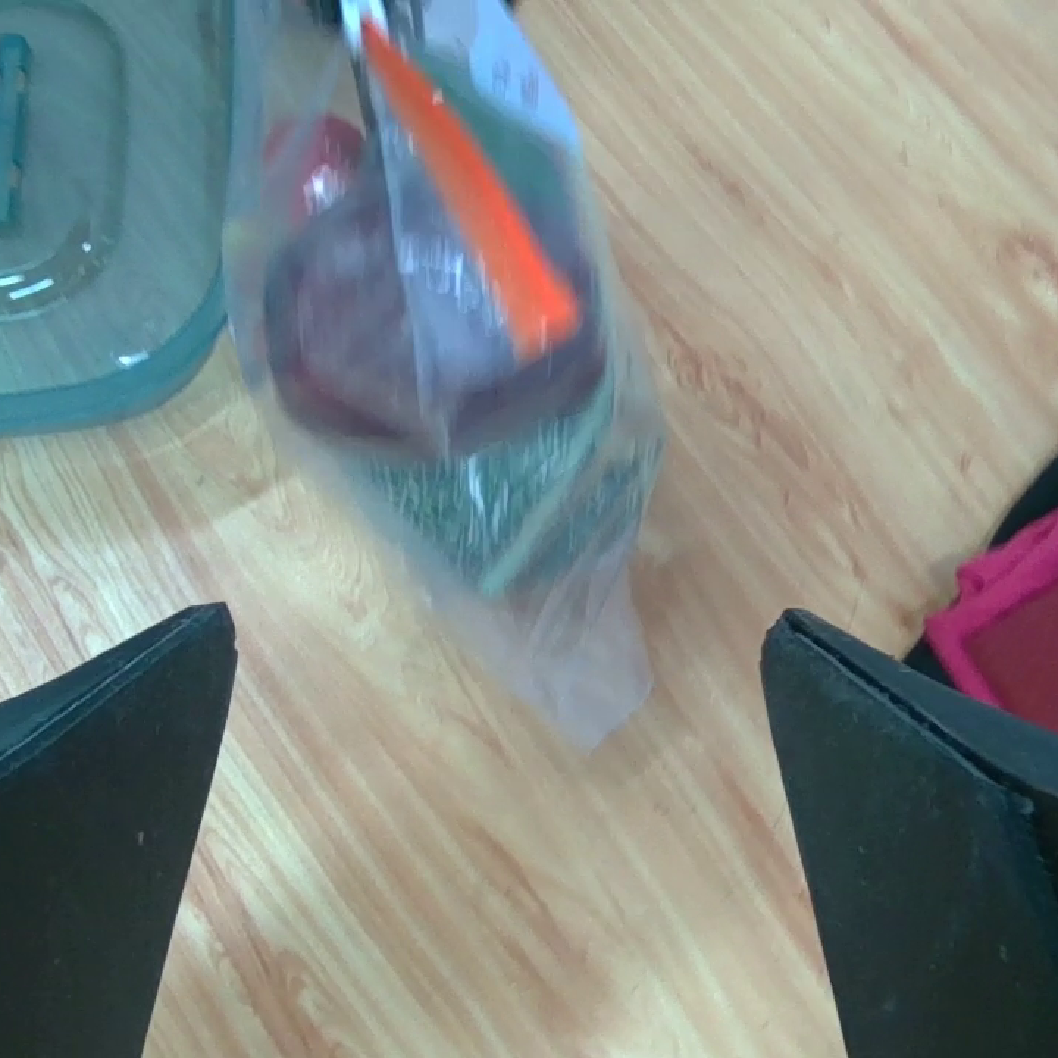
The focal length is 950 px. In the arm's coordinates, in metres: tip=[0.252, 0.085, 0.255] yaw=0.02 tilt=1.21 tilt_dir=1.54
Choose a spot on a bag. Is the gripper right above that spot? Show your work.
Bag: at (438, 343)
Going straight down, the gripper lands at: (421, 761)
Offset right in the image ≈ -0.006 m
Offset up in the image ≈ 0.078 m
Image right, in the arm's axes = (cos(yaw), sin(yaw)) = (cos(0.02), sin(0.02)) = (1.000, 0.020)
Image up, in the arm's axes = (-sin(yaw), cos(yaw)) = (-0.020, 1.000)
Move = offset right * image right + offset up * image up = -0.006 * (1.000, 0.020) + 0.078 * (-0.020, 1.000) = (-0.008, 0.078) m
Goal = tip + move = (0.252, 0.085) + (-0.008, 0.078) = (0.244, 0.163) m
Distance to move = sqrt((-0.008)^2 + 0.078^2) = 0.078 m
Lined up (within 0.02 m)? 0.078 >= 0.02, so no
